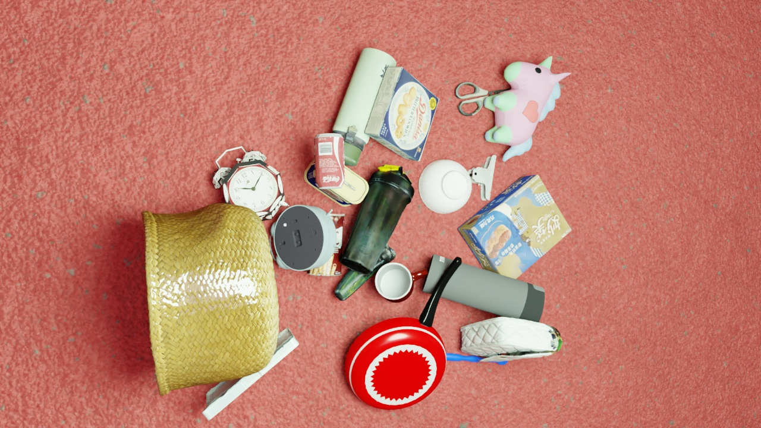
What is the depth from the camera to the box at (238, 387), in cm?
100.0
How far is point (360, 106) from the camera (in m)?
1.046
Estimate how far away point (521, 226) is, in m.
1.169
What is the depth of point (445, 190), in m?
1.128
